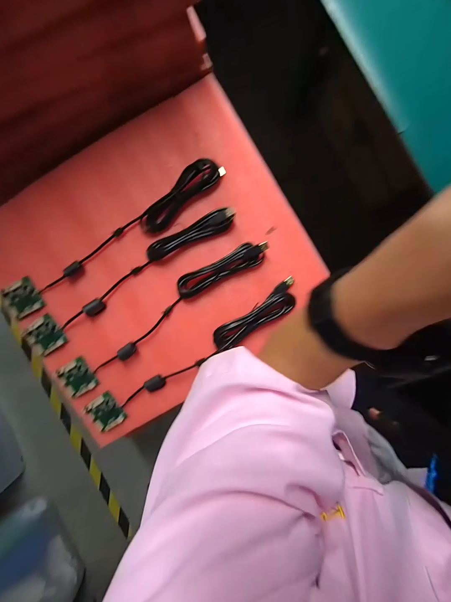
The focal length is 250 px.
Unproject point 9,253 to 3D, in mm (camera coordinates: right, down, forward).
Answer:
(-365, -80, 415)

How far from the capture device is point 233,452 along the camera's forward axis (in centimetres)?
15.4

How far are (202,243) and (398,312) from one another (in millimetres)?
331

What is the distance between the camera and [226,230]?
1.345ft

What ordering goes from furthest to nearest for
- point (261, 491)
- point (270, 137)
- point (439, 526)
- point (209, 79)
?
point (270, 137)
point (209, 79)
point (439, 526)
point (261, 491)

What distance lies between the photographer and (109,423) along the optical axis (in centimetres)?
42.4

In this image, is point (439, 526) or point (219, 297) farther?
point (219, 297)

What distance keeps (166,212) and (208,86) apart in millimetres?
216

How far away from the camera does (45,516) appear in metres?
0.972

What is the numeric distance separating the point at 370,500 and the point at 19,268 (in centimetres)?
55.6

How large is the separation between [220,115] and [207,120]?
0.021 meters

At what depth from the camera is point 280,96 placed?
2.761ft

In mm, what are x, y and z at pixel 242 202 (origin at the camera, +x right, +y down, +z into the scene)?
(28, -164, 408)

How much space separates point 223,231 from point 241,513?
359 millimetres

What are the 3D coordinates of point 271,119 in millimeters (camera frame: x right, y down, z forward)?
(166, -658, 888)

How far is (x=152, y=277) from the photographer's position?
1.339ft

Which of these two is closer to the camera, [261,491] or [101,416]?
[261,491]

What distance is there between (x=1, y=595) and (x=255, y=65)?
6.280ft

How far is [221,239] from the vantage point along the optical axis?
1.349 ft

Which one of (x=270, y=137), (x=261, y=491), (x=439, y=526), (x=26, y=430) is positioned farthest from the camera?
(x=26, y=430)

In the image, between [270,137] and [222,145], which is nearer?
[222,145]

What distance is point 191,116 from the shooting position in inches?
15.80

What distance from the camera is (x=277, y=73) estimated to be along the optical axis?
0.808 meters
